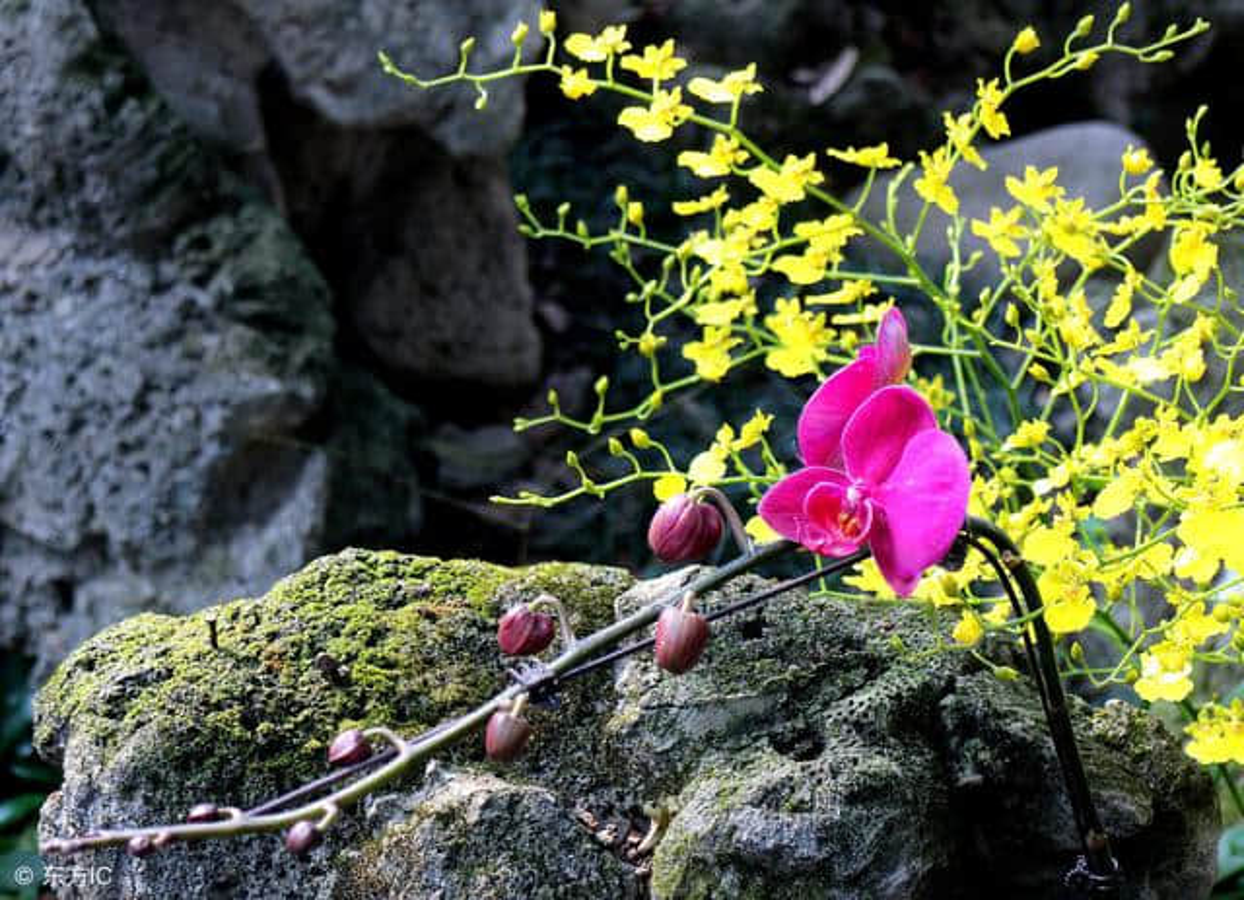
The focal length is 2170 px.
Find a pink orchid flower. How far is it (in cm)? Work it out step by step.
Pixel: (873, 471)
Edges: (883, 323), (898, 593)
Size in the image = sqrt((898 - 883)^2 + (593 - 323)^2) = 270 px
True size ≈ 11.8 cm
Distance = focal length * true size / size in the image = 2170 * 11.8 / 270 = 94.8 cm
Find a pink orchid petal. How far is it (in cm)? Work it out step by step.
Pixel: (920, 508)
Edges: (895, 589), (945, 434)
Size in the image = sqrt((945 - 895)^2 + (589 - 434)^2) = 163 px
True size ≈ 7.0 cm
Distance = focal length * true size / size in the image = 2170 * 7.0 / 163 = 93.2 cm
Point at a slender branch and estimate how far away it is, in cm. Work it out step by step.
Pixel: (403, 745)
Edges: (41, 850), (794, 547)
Size in the image = sqrt((794 - 41)^2 + (850 - 547)^2) = 812 px
True size ≈ 33.0 cm
Distance = focal length * true size / size in the image = 2170 * 33.0 / 812 = 88.2 cm
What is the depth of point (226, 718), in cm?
108.6
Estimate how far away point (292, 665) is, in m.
1.112
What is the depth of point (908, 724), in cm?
107.9
